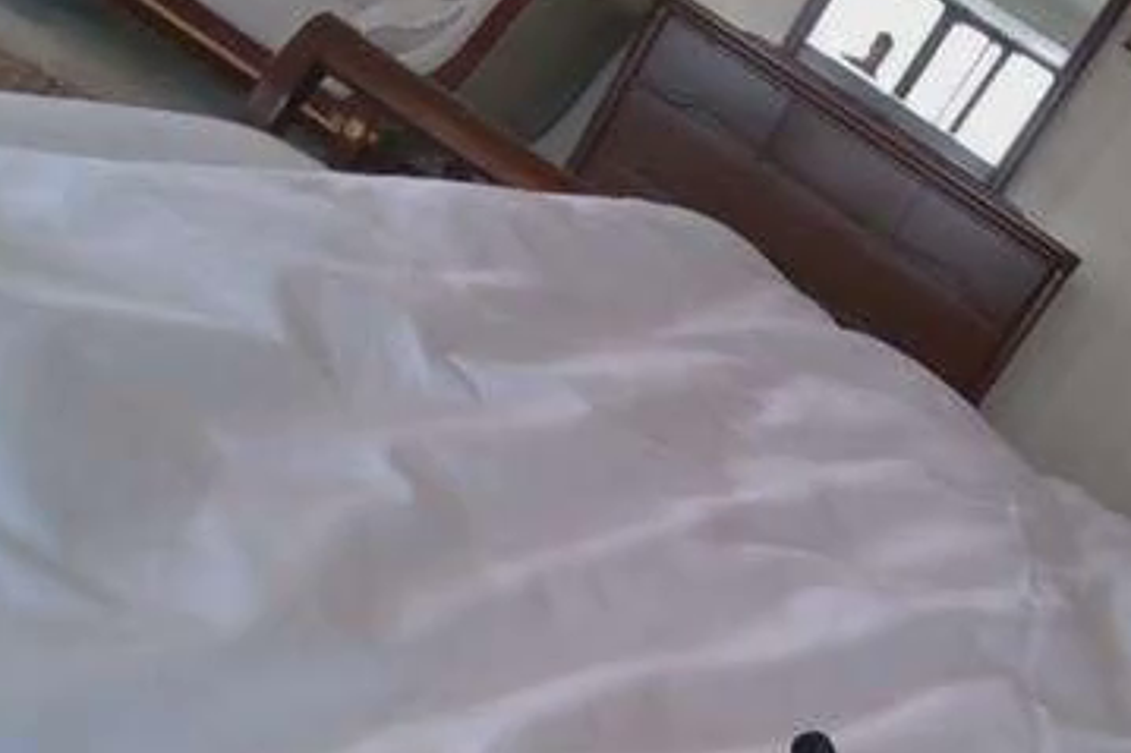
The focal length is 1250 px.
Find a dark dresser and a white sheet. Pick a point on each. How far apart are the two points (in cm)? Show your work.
Dark dresser: at (713, 124), depth ≈ 289.9 cm
White sheet: at (256, 559), depth ≈ 34.0 cm
Offset in the image plane ≈ 95.2 cm
Depth offset = 289.9 − 34.0 = 255.9 cm
Distance = √(offset in the image plane² + depth offset²) = √(95.2² + 255.9²) = 273.0 cm
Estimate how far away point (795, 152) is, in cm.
288.8
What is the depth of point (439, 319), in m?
0.56
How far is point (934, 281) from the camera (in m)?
2.91
